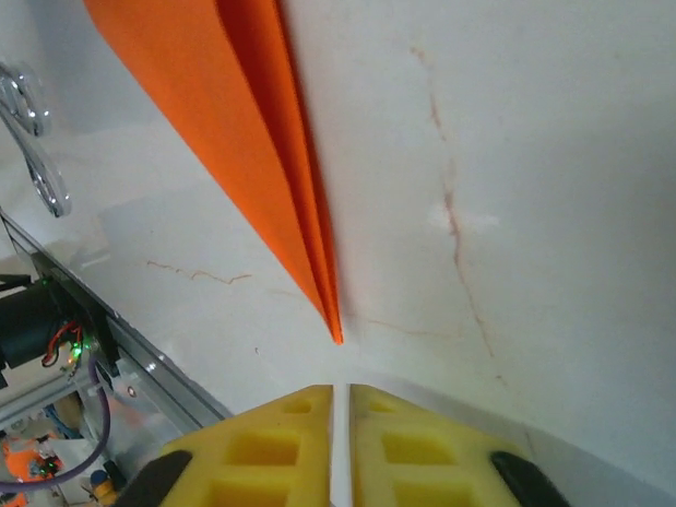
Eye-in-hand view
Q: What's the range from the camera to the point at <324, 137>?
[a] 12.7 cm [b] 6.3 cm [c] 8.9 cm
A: c
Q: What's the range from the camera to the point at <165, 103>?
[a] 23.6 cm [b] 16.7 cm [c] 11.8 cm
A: c
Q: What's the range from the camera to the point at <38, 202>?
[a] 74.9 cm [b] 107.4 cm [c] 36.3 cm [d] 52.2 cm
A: c
